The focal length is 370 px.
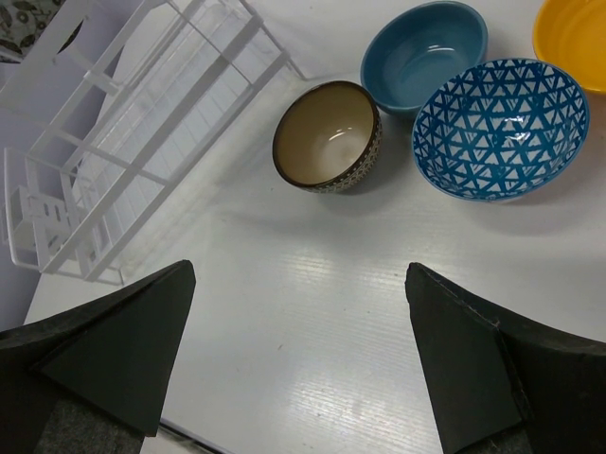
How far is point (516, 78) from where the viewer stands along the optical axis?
28.7 cm

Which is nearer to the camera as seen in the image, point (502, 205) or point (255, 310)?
point (502, 205)

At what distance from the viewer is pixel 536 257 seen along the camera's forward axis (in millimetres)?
282

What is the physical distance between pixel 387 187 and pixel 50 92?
2.372 ft

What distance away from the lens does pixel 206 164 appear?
52.3cm

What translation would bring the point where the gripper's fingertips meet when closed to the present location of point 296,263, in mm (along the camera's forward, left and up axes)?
(245, 9, -22)

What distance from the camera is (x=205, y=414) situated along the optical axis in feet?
1.298

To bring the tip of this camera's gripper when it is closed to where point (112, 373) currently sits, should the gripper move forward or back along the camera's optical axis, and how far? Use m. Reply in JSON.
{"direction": "back", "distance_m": 0.059}

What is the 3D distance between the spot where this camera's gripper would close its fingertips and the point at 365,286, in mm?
208

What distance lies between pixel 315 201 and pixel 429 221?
0.413 feet

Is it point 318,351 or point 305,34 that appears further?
point 305,34

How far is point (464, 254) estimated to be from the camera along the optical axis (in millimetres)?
310

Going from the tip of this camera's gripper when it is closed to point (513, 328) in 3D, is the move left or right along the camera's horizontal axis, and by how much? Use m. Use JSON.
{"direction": "right", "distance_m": 0.049}

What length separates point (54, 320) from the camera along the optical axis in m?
0.088

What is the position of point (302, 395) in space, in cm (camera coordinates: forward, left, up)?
(34.5, 0.7, -15.9)

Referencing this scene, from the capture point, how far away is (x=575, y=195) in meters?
0.282

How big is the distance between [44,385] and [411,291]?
0.371ft

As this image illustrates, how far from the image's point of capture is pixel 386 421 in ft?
0.988

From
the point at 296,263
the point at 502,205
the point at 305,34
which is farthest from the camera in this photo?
the point at 305,34

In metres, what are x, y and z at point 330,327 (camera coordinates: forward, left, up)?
(0.351, -0.019, -0.097)

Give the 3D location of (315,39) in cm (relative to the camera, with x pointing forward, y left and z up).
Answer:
(48.6, -0.7, 24.5)

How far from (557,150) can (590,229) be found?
0.063m

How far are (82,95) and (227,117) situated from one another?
305 millimetres

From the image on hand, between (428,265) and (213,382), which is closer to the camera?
(428,265)

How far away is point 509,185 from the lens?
0.292 m

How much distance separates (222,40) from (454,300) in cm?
61.6

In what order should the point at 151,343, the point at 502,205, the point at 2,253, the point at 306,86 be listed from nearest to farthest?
1. the point at 151,343
2. the point at 502,205
3. the point at 306,86
4. the point at 2,253
